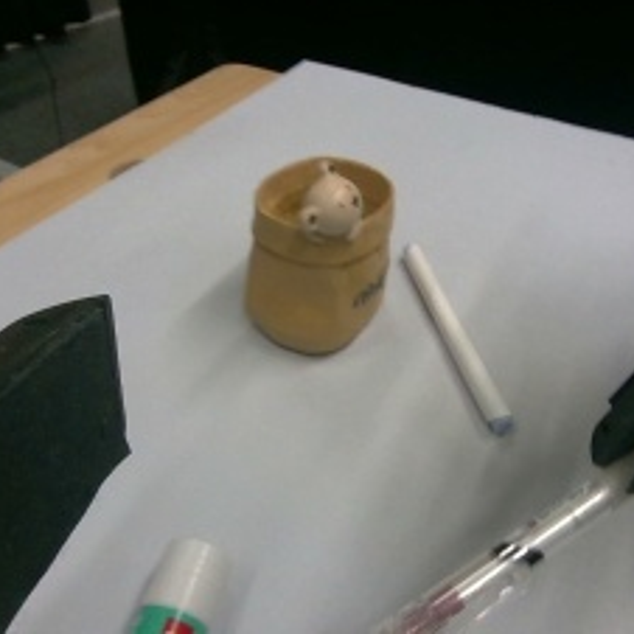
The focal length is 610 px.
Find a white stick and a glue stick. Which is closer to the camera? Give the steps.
White stick: pixel (455, 340), depth ≈ 33.2 cm
Glue stick: pixel (178, 593), depth ≈ 20.7 cm
Compare the depths: 20.7 < 33.2
Closer to the camera: glue stick
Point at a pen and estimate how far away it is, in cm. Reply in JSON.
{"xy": [511, 556], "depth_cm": 18.0}
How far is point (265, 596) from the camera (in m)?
0.23
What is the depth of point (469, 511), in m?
0.27
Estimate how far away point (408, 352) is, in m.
0.34
